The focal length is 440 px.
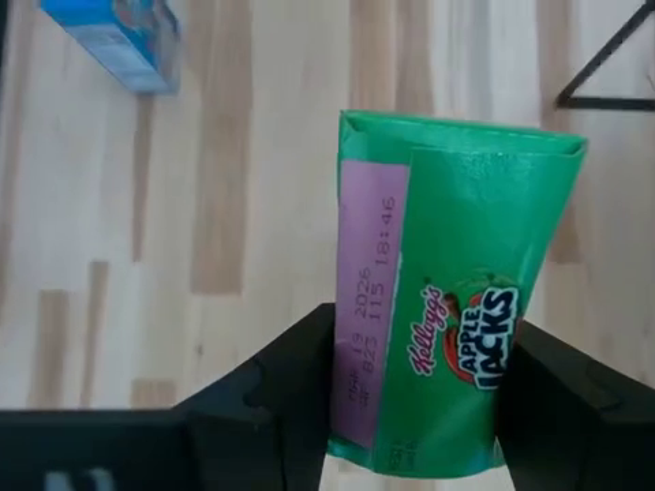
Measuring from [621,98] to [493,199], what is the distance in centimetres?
41.6

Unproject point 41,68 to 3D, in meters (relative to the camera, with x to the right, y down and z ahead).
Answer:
(-0.265, -0.164, 0.430)

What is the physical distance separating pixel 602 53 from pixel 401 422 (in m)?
0.338

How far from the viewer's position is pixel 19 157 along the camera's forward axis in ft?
1.382

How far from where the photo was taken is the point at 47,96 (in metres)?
0.426

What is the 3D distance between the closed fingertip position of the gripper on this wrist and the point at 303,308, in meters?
0.280

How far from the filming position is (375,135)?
0.237 ft

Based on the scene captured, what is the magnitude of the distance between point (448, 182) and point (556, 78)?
1.311 feet

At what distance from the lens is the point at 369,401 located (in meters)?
0.086

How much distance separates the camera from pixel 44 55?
432mm

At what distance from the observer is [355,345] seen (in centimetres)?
8.4

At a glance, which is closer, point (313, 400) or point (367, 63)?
point (313, 400)

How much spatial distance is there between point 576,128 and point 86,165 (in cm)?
44.6

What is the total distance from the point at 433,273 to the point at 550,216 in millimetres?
22

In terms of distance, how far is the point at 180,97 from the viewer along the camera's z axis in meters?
0.417

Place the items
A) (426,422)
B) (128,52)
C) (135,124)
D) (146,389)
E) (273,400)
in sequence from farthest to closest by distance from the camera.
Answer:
(135,124) > (146,389) > (128,52) > (426,422) > (273,400)

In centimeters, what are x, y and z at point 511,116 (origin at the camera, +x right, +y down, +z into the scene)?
(16.8, -11.8, 38.9)

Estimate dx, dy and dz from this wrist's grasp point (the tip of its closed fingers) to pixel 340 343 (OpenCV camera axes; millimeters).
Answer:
(-17, 0, -22)

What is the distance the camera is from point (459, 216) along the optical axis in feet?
0.233

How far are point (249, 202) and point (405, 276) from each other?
0.336 m

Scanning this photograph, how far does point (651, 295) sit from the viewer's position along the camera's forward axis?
14.12 inches

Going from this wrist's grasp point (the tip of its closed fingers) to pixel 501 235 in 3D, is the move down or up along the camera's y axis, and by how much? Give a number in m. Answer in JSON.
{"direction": "up", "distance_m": 0.021}

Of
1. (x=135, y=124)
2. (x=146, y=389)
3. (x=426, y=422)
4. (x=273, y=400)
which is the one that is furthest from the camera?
(x=135, y=124)

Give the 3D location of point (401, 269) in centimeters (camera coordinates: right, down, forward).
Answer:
(1.3, 0.4, 7.6)

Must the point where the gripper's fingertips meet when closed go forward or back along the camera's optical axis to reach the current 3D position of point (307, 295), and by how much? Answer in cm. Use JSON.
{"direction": "forward", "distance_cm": 27.7}

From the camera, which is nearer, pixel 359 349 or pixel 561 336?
pixel 359 349

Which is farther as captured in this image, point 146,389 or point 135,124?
point 135,124
